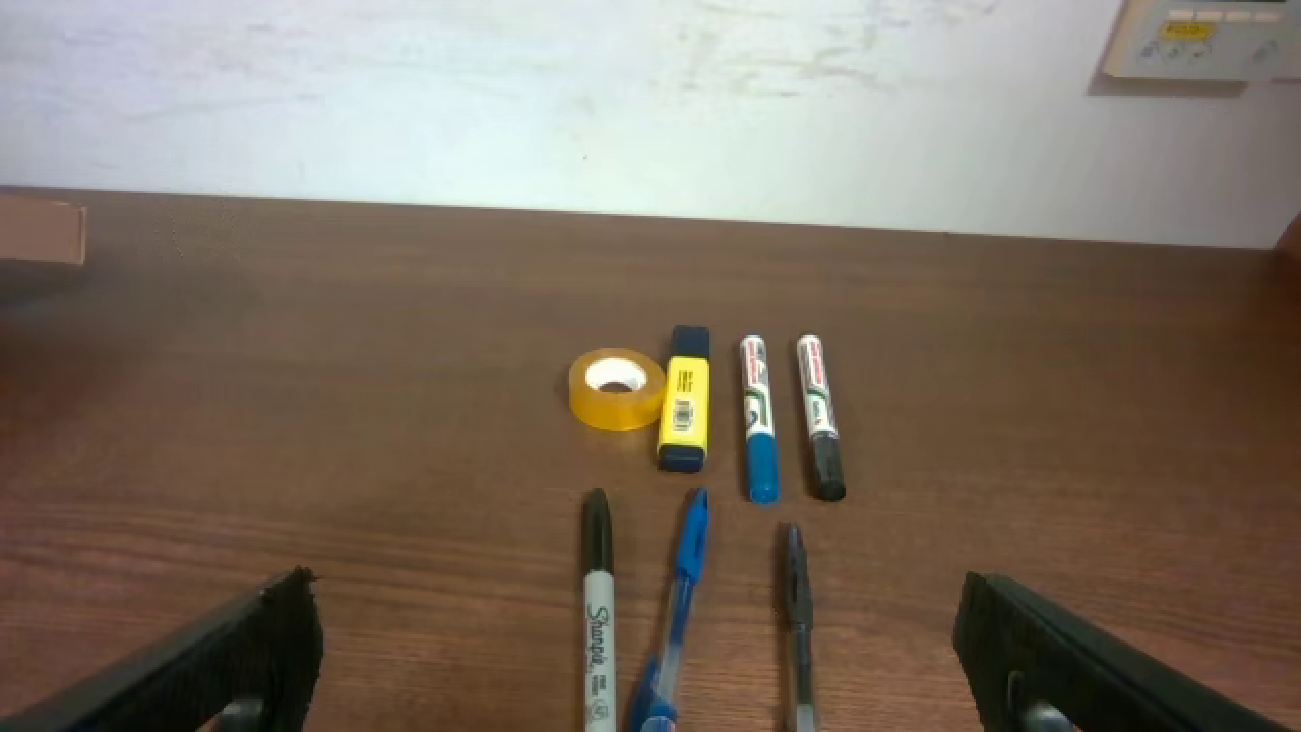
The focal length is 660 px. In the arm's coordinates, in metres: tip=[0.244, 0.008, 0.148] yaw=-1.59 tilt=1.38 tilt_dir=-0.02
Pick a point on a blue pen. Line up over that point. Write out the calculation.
Blue pen: pixel (675, 598)
Spot straight below the gripper: below the image
Error right in the image ≈ 0.016 m
Error up in the image ≈ 0.111 m
Image right, in the arm's axes = (cos(yaw), sin(yaw)) = (cos(-1.59), sin(-1.59)) = (-0.019, -1.000)
Image up, in the arm's axes = (-sin(yaw), cos(yaw)) = (1.000, -0.019)
Move = error right * image right + error up * image up = 0.016 * (-0.019, -1.000) + 0.111 * (1.000, -0.019) = (0.111, -0.018) m
Goal = tip + move = (0.244, 0.008) + (0.111, -0.018) = (0.355, -0.010) m
Distance to move = sqrt(0.111^2 + (-0.018)^2) = 0.112 m
Lined up before moving (within 0.02 m)? 0.112 >= 0.02, so no
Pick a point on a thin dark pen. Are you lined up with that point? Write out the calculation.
Thin dark pen: pixel (793, 613)
Spot straight below the gripper: below the image
Error right in the image ≈ 0.065 m
Error up in the image ≈ 0.106 m
Image right, in the arm's axes = (cos(yaw), sin(yaw)) = (cos(-1.59), sin(-1.59)) = (-0.019, -1.000)
Image up, in the arm's axes = (-sin(yaw), cos(yaw)) = (1.000, -0.019)
Move = error right * image right + error up * image up = 0.065 * (-0.019, -1.000) + 0.106 * (1.000, -0.019) = (0.105, -0.067) m
Goal = tip + move = (0.244, 0.008) + (0.105, -0.067) = (0.349, -0.059) m
Distance to move = sqrt(0.105^2 + (-0.067)^2) = 0.125 m
Lined up (within 0.02 m)? 0.125 >= 0.02, so no
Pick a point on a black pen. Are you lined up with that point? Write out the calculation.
Black pen: pixel (594, 613)
Spot straight below the gripper: below the image
Error right in the image ≈ -0.017 m
Error up in the image ≈ 0.102 m
Image right, in the arm's axes = (cos(yaw), sin(yaw)) = (cos(-1.59), sin(-1.59)) = (-0.019, -1.000)
Image up, in the arm's axes = (-sin(yaw), cos(yaw)) = (1.000, -0.019)
Move = error right * image right + error up * image up = -0.017 * (-0.019, -1.000) + 0.102 * (1.000, -0.019) = (0.102, 0.015) m
Goal = tip + move = (0.244, 0.008) + (0.102, 0.015) = (0.346, 0.023) m
Distance to move = sqrt(0.102^2 + 0.015^2) = 0.103 m
Lined up (within 0.02 m)? 0.103 >= 0.02, so no
